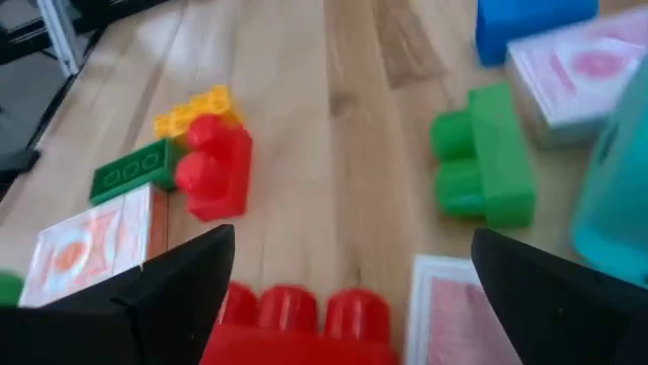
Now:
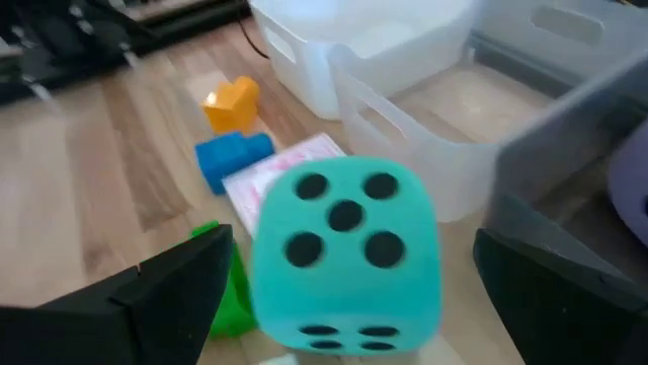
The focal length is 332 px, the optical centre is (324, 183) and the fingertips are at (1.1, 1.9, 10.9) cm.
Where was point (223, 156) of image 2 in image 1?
[518, 11]
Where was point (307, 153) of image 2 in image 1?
out of view
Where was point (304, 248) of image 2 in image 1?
out of view
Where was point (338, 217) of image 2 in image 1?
out of view
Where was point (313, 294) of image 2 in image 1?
out of view
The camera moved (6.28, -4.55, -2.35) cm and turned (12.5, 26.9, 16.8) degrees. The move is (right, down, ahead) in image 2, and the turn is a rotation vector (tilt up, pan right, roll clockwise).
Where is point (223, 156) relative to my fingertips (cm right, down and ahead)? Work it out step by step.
Same point in image 1: (518, 11)
Lens distortion: small
Corrected for the turn = (518, 11) rotated by (-12.5, -26.9, -16.8) degrees = (301, 89)
Disparity in x = 301 - 223 = 78 px
Pixels from centre = 301 - 324 = -23 px
Depth = (focal length * move right - pixels from centre * move ahead) / disparity = (332 * 6.28 - (-23) * (-2.35)) / 78 = (2084.96 - 54.05) / 78 = 2030.91 / 78 = 26.0 cm
Right of the camera = (x - centre x) * depth / focal length = (223 - 324) * 26.0 / 332 = -7.9 cm
Down from the camera = (y - centre y) * depth / focal length = (156 - 183) * 26.0 / 332 = -2.1 cm
From the fingertips = (right, down, depth) - fingertips = (-7.9, -2.1, 26.0) - (1.1, 1.9, 10.9) = (-9.0, -4.0, 15.1) cm
Would the fingertips close on that exact spot? no
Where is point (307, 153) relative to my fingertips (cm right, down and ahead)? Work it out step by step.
Same point in image 1: out of view, so can't triangulate
Depth by eye ~ 25.9 cm
Right of the camera = (x - centre x) * depth / focal length = (307 - 324) * 25.9 / 332 = -1.3 cm
Down from the camera = (y - centre y) * depth / focal length = (153 - 183) * 25.9 / 332 = -2.3 cm
From the fingertips = (right, down, depth) - fingertips = (-1.3, -2.3, 25.9) - (1.1, 1.9, 10.9) = (-2.4, -4.2, 15.0) cm
Would the fingertips close on that exact spot? no
